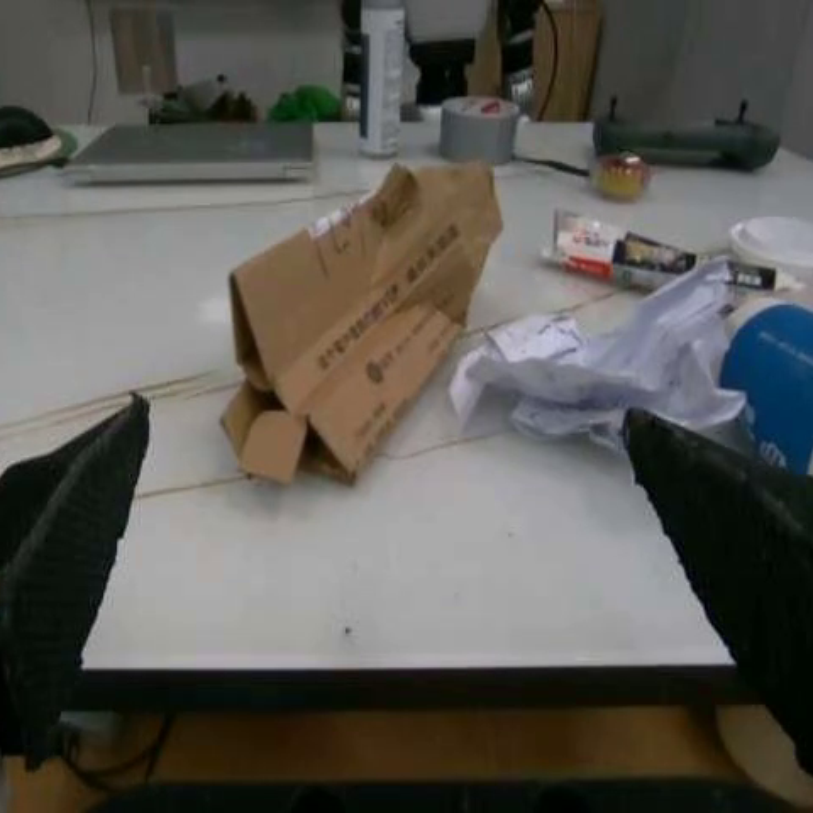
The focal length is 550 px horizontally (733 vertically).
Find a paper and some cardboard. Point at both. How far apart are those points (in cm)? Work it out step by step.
Paper: pixel (566, 381), depth ≈ 31.5 cm
Cardboard: pixel (349, 312), depth ≈ 36.6 cm
Difference across the image ≈ 12.8 cm
Depth difference = 36.6 − 31.5 = 5.1 cm
Straight-line distance = √(difference across the image² + depth difference²) = √(12.8² + 5.1²) = 13.8 cm
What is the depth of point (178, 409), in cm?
36.5
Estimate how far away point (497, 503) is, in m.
0.304
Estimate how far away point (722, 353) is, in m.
0.309
